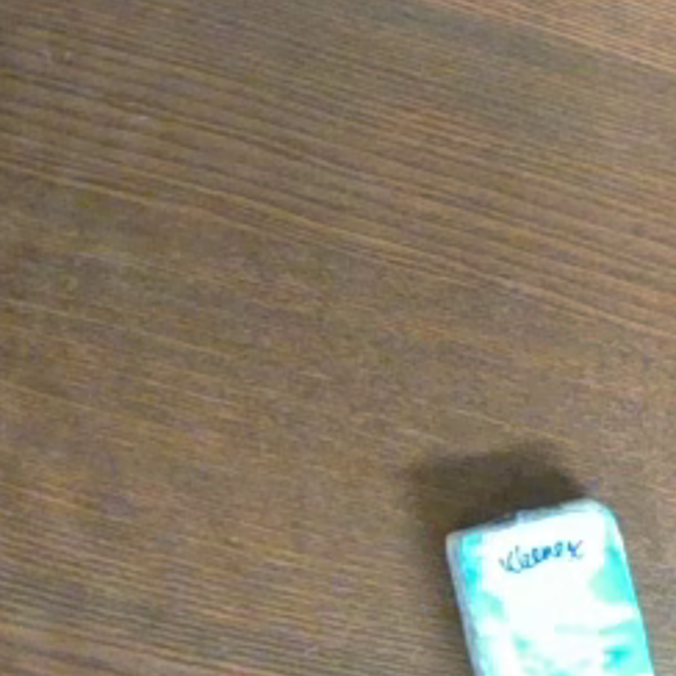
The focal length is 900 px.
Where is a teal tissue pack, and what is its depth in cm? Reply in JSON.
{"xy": [541, 569], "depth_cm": 28.0}
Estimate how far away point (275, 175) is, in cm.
32.5
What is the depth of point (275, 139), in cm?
32.7
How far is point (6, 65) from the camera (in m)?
0.320
